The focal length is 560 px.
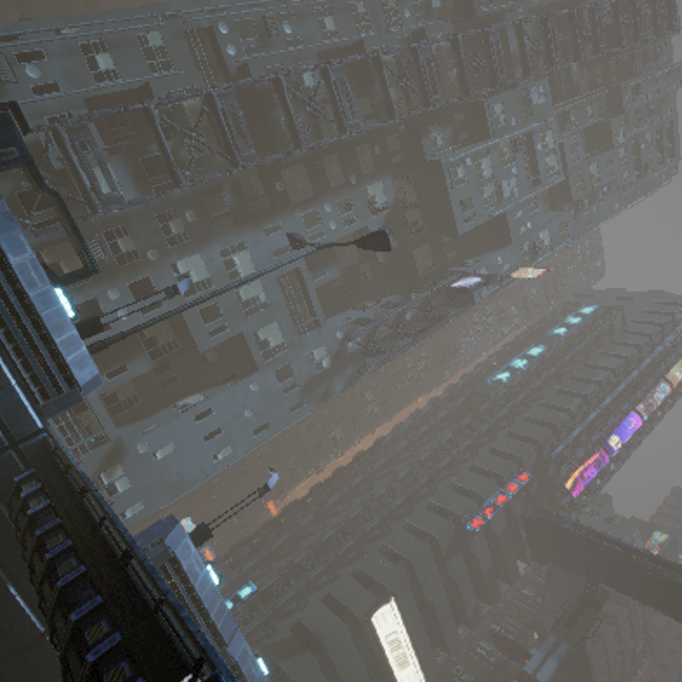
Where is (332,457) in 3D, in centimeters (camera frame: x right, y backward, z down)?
(-69, -7305, 1508)

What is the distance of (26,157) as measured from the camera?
19.5 metres

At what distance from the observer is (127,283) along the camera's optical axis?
3294cm

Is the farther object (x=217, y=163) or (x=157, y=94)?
(x=217, y=163)

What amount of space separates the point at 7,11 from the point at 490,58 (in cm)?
4498

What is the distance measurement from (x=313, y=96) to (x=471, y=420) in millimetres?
39475

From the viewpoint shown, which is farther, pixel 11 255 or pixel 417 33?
pixel 417 33

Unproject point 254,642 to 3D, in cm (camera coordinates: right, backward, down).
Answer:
(-626, -4352, 2287)

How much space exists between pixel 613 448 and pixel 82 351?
55206mm

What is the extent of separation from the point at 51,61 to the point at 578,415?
52.8 metres

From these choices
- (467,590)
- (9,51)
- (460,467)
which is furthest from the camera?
(460,467)

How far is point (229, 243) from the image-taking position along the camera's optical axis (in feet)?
117

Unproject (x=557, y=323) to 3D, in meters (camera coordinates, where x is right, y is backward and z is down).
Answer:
(28.36, -69.04, -2.26)

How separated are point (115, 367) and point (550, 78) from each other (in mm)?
46481

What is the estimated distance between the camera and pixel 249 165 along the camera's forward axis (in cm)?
3281

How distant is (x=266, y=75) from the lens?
3275cm

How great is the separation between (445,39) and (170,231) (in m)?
24.3

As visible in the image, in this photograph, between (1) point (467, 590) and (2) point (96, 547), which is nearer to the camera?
(2) point (96, 547)

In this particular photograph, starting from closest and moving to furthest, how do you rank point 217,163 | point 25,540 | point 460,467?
point 25,540
point 217,163
point 460,467

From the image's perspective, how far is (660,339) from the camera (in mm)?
65313

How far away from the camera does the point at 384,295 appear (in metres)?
44.6

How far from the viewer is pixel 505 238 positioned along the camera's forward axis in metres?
46.8

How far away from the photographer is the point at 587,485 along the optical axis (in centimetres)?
5388
